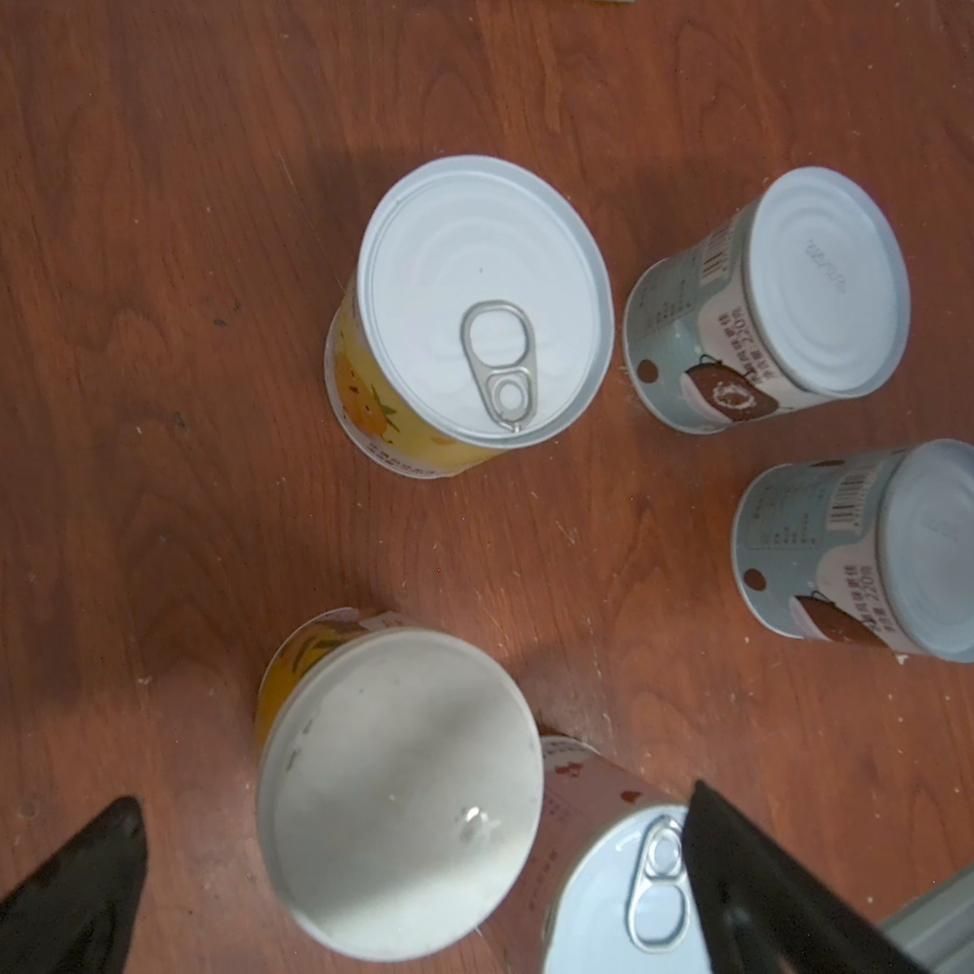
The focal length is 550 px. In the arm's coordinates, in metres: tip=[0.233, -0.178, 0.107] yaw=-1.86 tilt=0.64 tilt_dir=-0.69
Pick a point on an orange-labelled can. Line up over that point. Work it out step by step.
Orange-labelled can: pixel (393, 792)
Where the gripper would land: (379, 774)
Error right in the picture ≈ 0.003 m
Error up in the picture ≈ -0.004 m
Picture right, in the arm's axes = (cos(yaw), sin(yaw)) = (cos(-1.86), sin(-1.86)) = (-0.285, -0.958)
Picture up, in the arm's axes = (-sin(yaw), cos(yaw)) = (0.958, -0.285)
Move = error right × picture right + error up × picture up = 0.003 × (-0.285, -0.958) + (-0.004) × (0.958, -0.285) = (-0.005, -0.002) m
Goal = tip + move = (0.233, -0.178) + (-0.005, -0.002) = (0.228, -0.180) m
Length of the move = √((-0.005)² + (-0.002)²) = 0.005 m
Lined up to begin with (within 0.02 m)? 0.005 < 0.02, so yes
